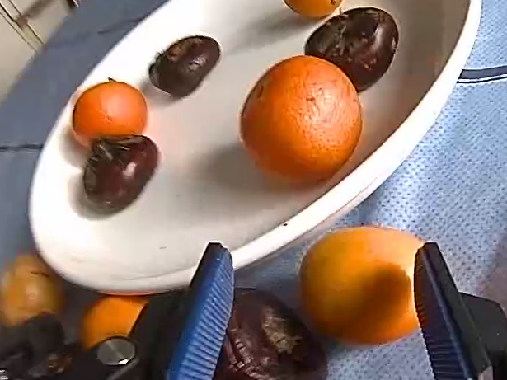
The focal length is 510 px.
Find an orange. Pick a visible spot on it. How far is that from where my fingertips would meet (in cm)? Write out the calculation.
Where the fingertips would meet: pixel (328, 268), depth ≈ 12.9 cm
Orange: pixel (359, 284), depth ≈ 13.4 cm
Forward = object depth - fingertip depth = 13.4 - 12.9 = 0.5 cm
Right of the fingertips ≈ 0.8 cm
Down from the fingertips ≈ 0.6 cm
Straight-line distance = √(forward² + right² + down²) = √(0.5² + 0.8² + 0.6²) = 1.1 cm
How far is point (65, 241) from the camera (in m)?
0.213
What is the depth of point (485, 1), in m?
0.241
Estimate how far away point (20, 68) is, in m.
1.297
